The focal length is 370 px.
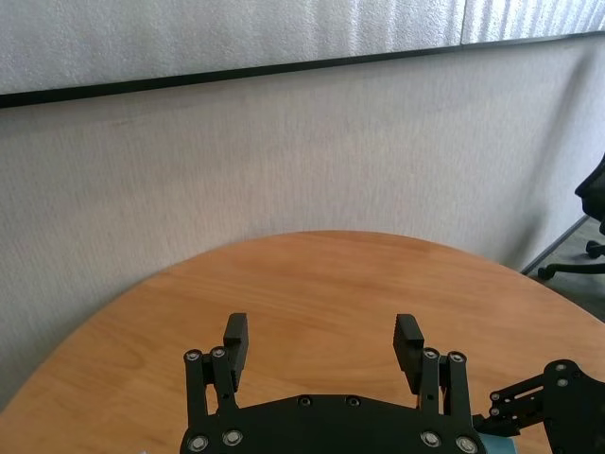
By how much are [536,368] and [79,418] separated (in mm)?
414

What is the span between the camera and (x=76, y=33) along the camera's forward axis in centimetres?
35.1

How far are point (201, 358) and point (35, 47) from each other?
1.157ft

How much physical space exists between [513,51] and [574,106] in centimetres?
65.9

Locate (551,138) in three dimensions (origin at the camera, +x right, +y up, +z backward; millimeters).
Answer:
(932, 339, -1350)

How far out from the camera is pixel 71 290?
455mm

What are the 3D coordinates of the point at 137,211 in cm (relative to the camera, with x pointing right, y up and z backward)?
(-20.6, 2.5, -47.4)

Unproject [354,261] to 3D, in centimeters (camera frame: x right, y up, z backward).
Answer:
(7.9, -4.3, -51.7)

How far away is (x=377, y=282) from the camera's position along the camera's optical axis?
472mm

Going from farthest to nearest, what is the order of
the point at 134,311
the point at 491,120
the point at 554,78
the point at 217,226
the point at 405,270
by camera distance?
1. the point at 554,78
2. the point at 491,120
3. the point at 217,226
4. the point at 405,270
5. the point at 134,311

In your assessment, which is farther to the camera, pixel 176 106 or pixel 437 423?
pixel 176 106

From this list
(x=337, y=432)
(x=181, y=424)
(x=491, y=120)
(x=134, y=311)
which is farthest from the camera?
(x=491, y=120)

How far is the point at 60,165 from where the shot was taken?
0.401 metres

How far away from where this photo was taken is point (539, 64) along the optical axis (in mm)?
1073

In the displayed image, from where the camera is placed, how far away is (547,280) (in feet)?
5.614

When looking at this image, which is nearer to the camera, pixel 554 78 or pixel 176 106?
pixel 176 106

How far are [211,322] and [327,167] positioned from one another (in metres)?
0.359

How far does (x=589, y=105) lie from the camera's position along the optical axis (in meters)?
1.504

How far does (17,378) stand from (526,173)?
1491 millimetres

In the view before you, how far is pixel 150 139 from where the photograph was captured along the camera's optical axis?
0.453 m

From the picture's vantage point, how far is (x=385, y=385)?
335 millimetres

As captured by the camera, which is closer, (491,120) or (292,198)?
(292,198)

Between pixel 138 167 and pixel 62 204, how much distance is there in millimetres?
93
